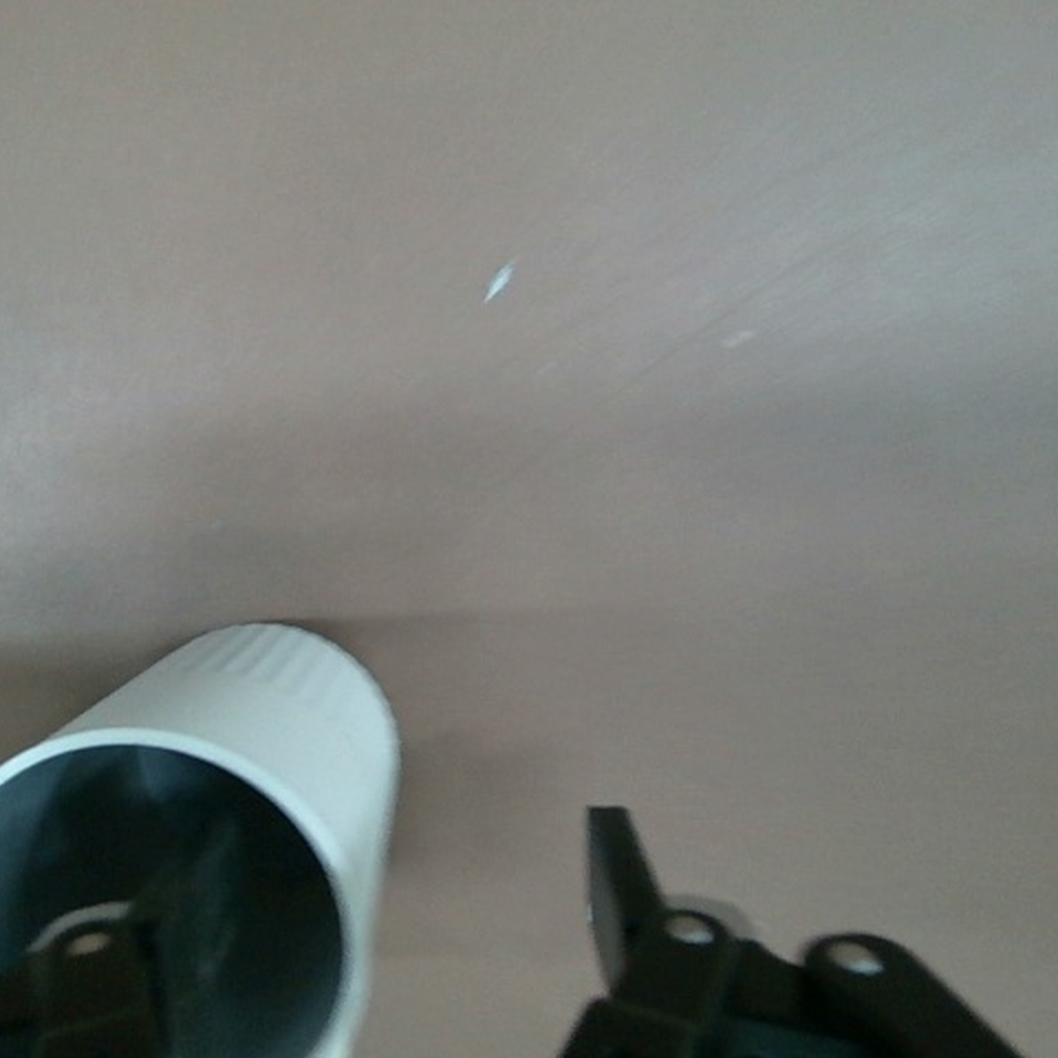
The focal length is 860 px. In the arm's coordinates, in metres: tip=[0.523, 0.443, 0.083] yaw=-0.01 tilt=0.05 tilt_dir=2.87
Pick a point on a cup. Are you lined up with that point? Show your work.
Cup: pixel (289, 706)
Spot straight below the gripper: (439, 717)
Error right in the picture ≈ -0.028 m
Error up in the picture ≈ 0.020 m
Picture right, in the arm's axes = (cos(yaw), sin(yaw)) = (cos(-0.01), sin(-0.01)) = (1.000, -0.010)
Picture up, in the arm's axes = (-sin(yaw), cos(yaw)) = (0.010, 1.000)
Move = error right × picture right + error up × picture up = -0.028 × (1.000, -0.010) + 0.020 × (0.010, 1.000) = (-0.028, 0.020) m
Goal = tip + move = (0.523, 0.443) + (-0.028, 0.020) = (0.495, 0.463) m
Distance to move = √((-0.028)² + 0.020²) = 0.034 m
Lined up (within 0.02 m)? 0.034 ≥ 0.02, so no
